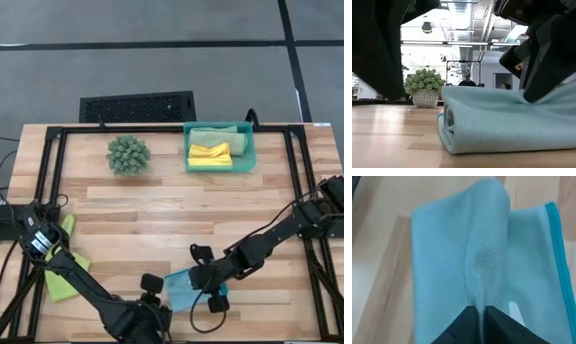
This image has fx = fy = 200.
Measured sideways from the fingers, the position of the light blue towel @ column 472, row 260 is 0.4 centimeters to the left.
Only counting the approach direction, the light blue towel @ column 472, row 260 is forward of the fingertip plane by 1.4 centimeters.
